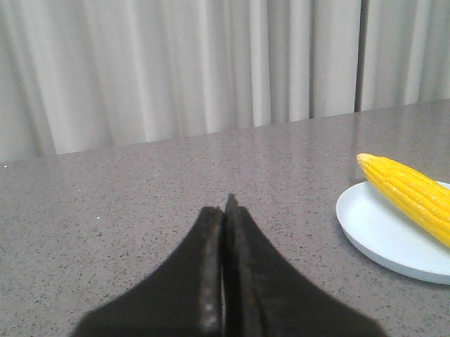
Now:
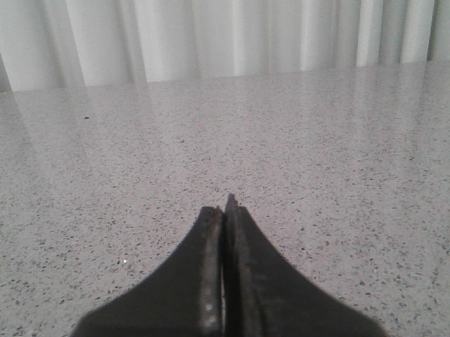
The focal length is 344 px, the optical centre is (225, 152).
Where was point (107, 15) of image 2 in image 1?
[11, 93]
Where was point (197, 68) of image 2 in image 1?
[110, 136]
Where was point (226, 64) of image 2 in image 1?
[137, 131]
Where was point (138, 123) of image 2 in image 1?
[53, 213]
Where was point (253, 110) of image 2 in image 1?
[166, 187]
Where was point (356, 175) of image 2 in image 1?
hidden
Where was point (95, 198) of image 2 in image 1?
[19, 318]
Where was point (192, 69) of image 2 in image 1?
[104, 138]
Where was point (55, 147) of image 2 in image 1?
out of view
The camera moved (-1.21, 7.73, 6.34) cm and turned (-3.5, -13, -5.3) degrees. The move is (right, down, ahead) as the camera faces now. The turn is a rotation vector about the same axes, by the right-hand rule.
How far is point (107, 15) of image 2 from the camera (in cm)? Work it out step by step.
Same point in image 1: (11, 93)
Lens distortion: small
Without the rotation = (11, 93) rotated by (3.5, 13, 5.3) degrees = (112, 64)
Disparity in y = 64 - 15 = 49 px
Pixels from centre = 64 - 152 = -88 px
Depth = (focal length * move down - pixels from centre * move ahead) / disparity = (344 * 7.73 - (-88) * 6.34) / 49 = (2659.12 - (-557.92)) / 49 = 3217.04 / 49 = 65.7 cm
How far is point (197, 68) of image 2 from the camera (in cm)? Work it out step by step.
Same point in image 1: (110, 136)
Lens distortion: small
Without the rotation = (110, 136) rotated by (3.5, 13, 5.3) degrees = (194, 109)
Disparity in y = 109 - 68 = 41 px
Pixels from centre = 109 - 152 = -43 px
Depth = (focal length * move down - pixels from centre * move ahead) / disparity = (344 * 7.73 - (-43) * 6.34) / 41 = (2659.12 - (-272.62)) / 41 = 2931.74 / 41 = 71.5 cm
